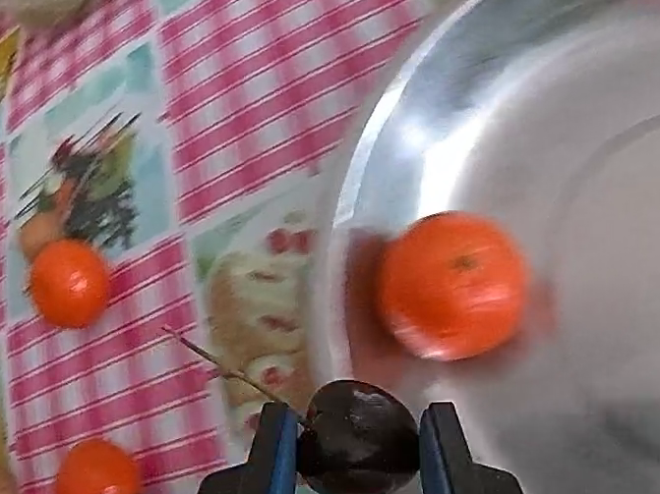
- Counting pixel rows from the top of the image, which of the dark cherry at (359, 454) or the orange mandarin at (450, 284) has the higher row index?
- The dark cherry
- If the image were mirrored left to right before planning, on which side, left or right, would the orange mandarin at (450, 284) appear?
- Left
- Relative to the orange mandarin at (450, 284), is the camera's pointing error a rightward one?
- No
